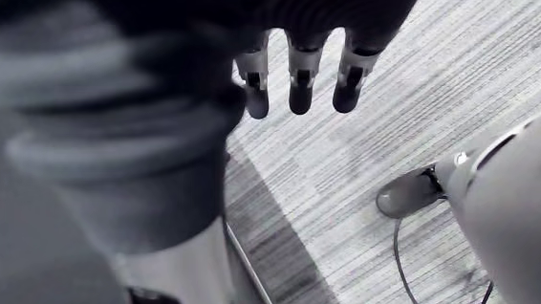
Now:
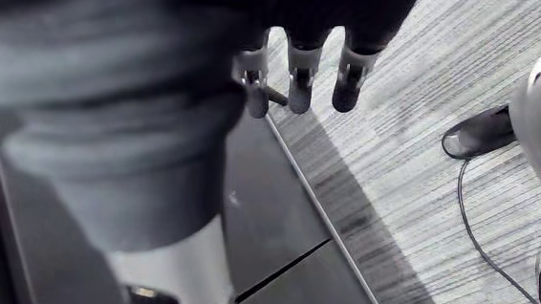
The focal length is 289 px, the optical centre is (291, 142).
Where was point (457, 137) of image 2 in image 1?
[389, 195]
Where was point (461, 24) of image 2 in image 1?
[385, 93]
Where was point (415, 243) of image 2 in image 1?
[359, 303]
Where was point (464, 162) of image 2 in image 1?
[397, 220]
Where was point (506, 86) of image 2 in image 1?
[426, 149]
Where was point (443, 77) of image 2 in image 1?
[373, 140]
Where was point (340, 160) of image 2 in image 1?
[283, 217]
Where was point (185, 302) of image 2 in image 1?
on the gripper
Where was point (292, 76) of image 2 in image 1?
on the gripper
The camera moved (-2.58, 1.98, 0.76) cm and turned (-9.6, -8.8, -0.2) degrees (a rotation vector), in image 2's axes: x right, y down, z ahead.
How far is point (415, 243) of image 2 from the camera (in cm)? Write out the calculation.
Match in image 1: (359, 303)
Lens distortion: small
With the camera's turn undone = (359, 303) rotated by (9.6, 8.8, 0.2) degrees = (400, 251)
Parallax in x = 400 - 415 = -15 px
Pixels from centre = 400 - 291 = 109 px
Depth = (focal length · move right - pixels from centre · move ahead) / parallax = (289 · (-2.58) - 109 · 0.76) / (-15) = (-745.62 - 82.84) / (-15) = -828.46 / (-15) = 55.2 cm
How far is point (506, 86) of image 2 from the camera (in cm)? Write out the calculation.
Match in image 1: (426, 149)
Lens distortion: small
With the camera's turn undone = (426, 149) rotated by (9.6, 8.8, 0.2) degrees = (487, 99)
Parallax in x = 487 - 506 = -19 px
Pixels from centre = 487 - 291 = 196 px
Depth = (focal length · move right - pixels from centre · move ahead) / parallax = (289 · (-2.58) - 196 · 0.76) / (-19) = (-745.62 - 148.96) / (-19) = -894.58 / (-19) = 47.1 cm
